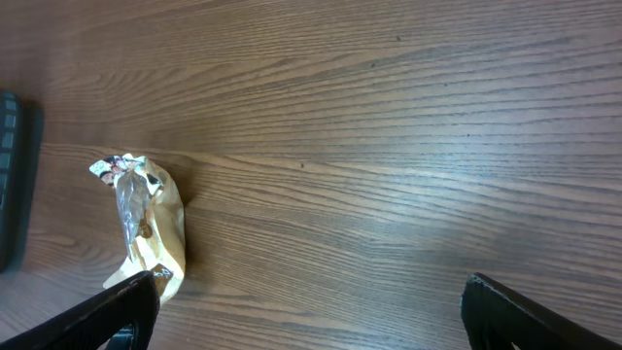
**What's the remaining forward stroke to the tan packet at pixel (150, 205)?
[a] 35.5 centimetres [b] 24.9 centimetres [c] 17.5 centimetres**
b

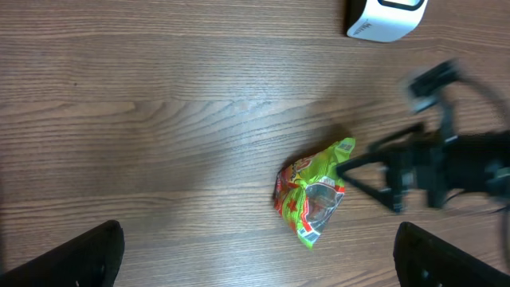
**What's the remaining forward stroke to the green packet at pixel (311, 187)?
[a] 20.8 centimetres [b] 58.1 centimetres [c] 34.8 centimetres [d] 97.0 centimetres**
a

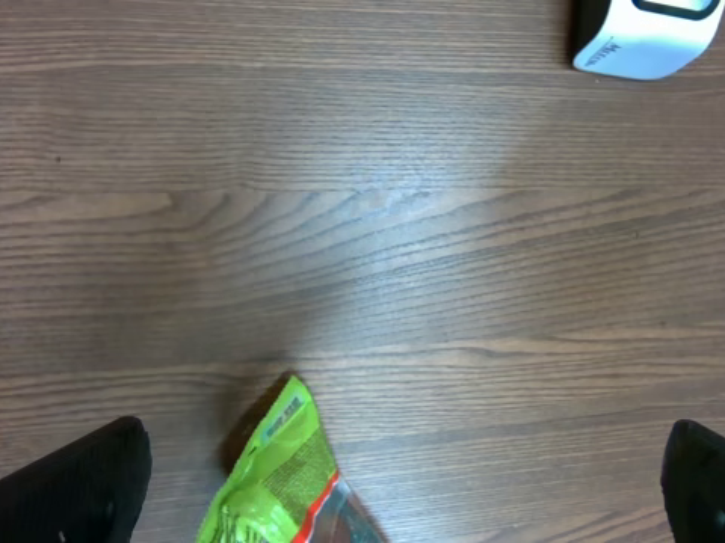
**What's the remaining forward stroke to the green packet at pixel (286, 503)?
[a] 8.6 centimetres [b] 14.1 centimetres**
b

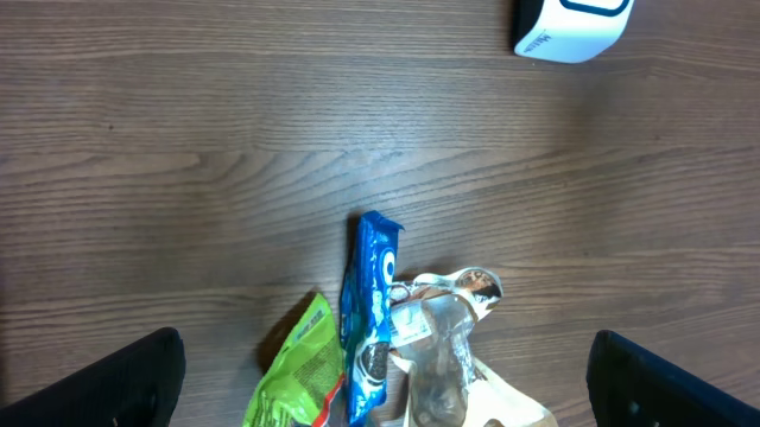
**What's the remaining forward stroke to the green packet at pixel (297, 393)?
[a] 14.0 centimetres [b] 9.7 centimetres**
a

